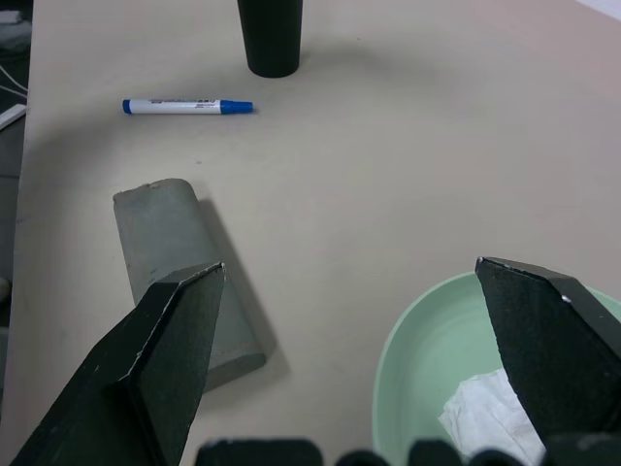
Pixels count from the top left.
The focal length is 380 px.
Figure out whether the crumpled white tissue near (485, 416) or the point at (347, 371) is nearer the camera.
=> The crumpled white tissue near (485, 416)
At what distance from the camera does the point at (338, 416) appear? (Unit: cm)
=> Around 20.5 cm
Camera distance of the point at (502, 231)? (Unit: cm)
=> Around 28.3 cm
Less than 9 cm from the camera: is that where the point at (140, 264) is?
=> No
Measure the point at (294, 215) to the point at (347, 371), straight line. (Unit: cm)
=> Around 12.4 cm
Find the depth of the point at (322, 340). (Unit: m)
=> Around 0.233 m
